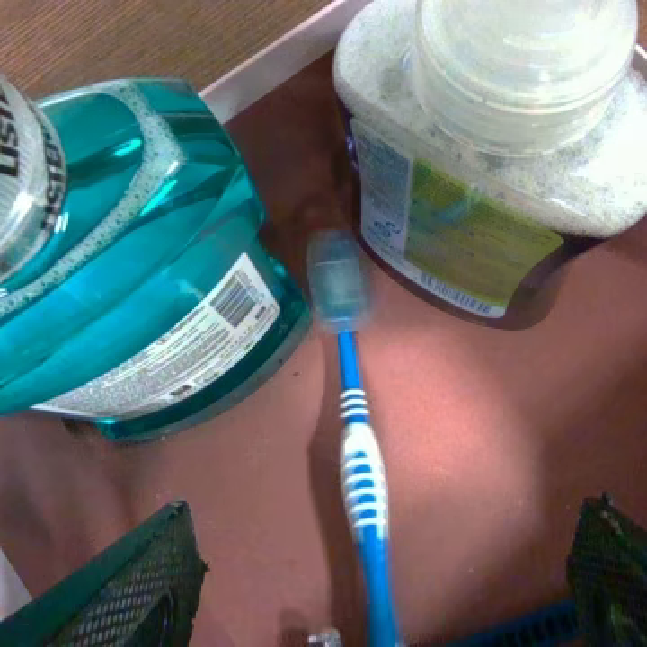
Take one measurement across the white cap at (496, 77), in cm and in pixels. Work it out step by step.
Real size ≈ 3.9 cm
Edges: (414, 77), (622, 77)
Size in pixels = 622 − 414 = 208 px
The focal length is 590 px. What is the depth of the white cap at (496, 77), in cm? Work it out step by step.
Distance = focal length × real size / size in pixels = 590 × 3.9 / 208 = 11.1 cm
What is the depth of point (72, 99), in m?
0.089
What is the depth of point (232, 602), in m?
0.198
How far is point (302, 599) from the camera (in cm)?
19.8
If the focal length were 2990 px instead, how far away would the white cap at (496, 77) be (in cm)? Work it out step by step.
Distance = focal length × real size / size in pixels = 2990 × 3.9 / 208 = 56.1 cm
